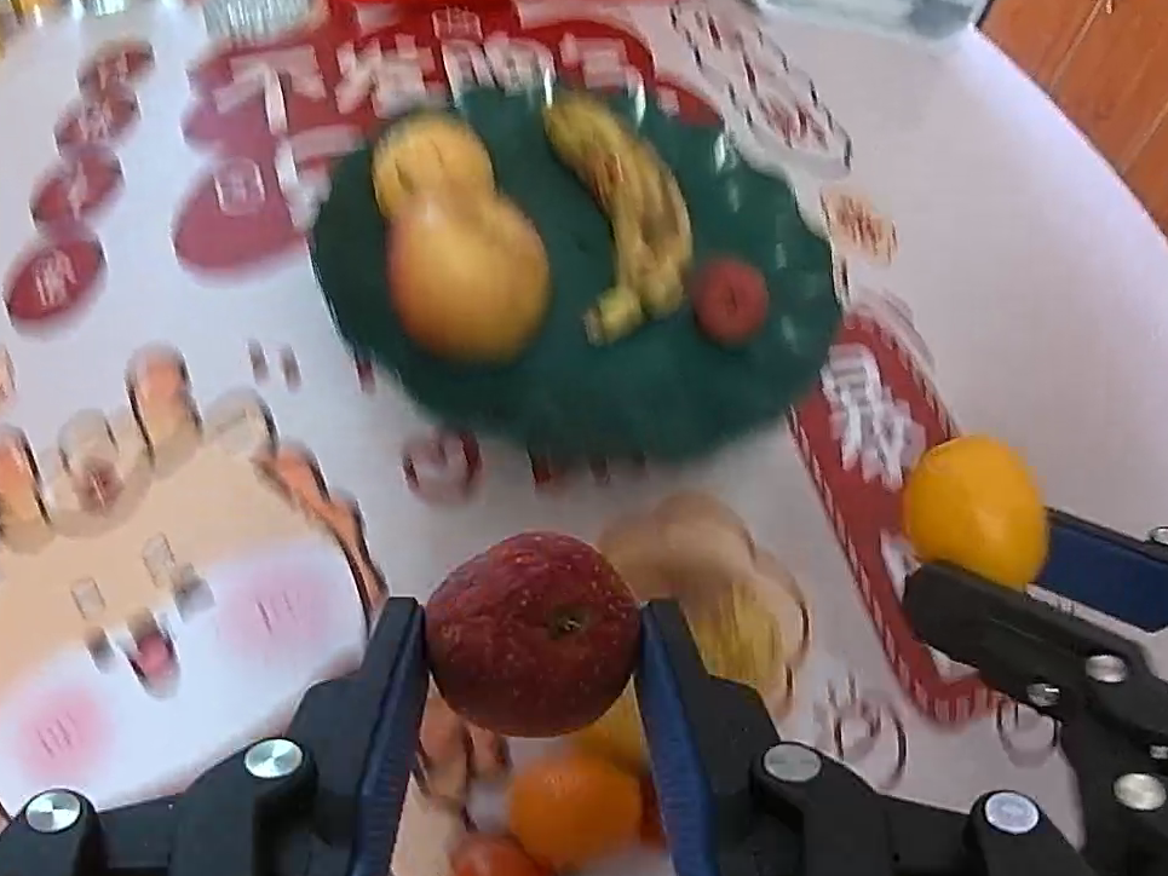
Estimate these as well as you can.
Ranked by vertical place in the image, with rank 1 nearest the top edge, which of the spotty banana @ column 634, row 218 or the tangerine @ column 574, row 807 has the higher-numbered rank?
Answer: the tangerine
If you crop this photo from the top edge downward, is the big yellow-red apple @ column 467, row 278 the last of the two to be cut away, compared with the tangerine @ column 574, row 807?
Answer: no
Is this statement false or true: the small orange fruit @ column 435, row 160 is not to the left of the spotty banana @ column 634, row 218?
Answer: false
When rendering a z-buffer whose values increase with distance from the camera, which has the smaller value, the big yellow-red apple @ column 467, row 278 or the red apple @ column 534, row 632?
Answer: the red apple
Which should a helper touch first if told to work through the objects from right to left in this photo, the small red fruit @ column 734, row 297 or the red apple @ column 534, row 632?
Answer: the small red fruit
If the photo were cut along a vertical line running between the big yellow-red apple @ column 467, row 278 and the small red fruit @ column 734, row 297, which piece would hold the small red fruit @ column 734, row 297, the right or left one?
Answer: right
